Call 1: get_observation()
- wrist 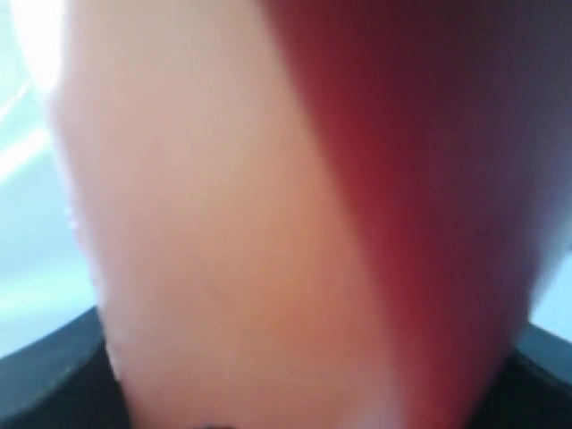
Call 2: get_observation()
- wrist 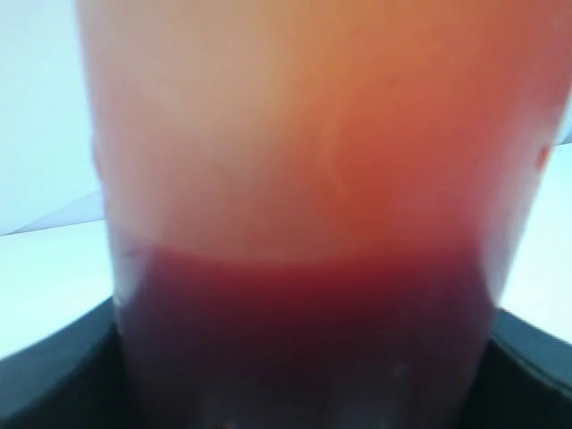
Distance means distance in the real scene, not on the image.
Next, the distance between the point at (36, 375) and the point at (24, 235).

35.8 centimetres

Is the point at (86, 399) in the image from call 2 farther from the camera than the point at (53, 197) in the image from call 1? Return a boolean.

false

